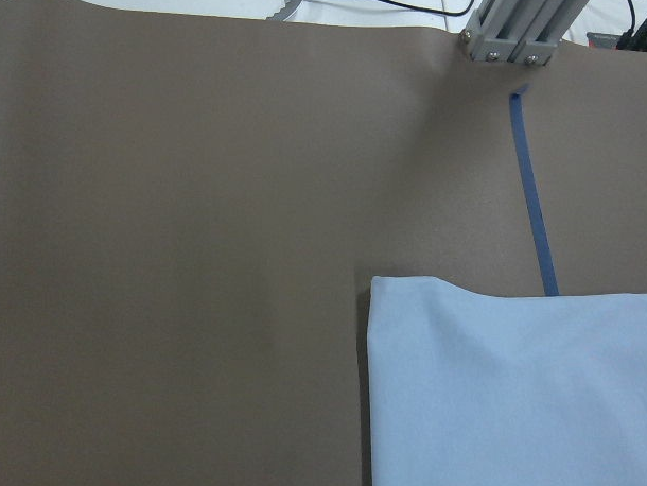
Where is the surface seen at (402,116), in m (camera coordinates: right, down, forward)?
(0.059, -0.094, 0.366)

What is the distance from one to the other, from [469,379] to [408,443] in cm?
5.4

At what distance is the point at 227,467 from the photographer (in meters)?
0.27

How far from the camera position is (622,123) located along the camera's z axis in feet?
1.28

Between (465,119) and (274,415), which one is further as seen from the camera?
(465,119)

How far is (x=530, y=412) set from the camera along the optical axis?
29.5 cm

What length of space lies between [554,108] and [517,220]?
0.11 meters

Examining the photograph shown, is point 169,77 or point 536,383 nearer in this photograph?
point 536,383

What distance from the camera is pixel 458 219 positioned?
33.9 cm

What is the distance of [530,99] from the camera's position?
1.271 feet

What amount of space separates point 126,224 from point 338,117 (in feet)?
0.54

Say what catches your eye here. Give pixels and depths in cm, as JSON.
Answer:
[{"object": "aluminium post", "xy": [521, 28], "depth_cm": 36.5}]

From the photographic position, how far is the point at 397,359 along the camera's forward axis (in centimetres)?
29.7

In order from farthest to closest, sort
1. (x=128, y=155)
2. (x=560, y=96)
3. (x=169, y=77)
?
1. (x=560, y=96)
2. (x=169, y=77)
3. (x=128, y=155)

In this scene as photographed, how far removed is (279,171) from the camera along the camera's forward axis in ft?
1.10

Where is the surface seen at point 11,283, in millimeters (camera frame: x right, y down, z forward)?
(-180, 24, 287)

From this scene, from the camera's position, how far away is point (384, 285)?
312 millimetres

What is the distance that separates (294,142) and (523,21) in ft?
0.63
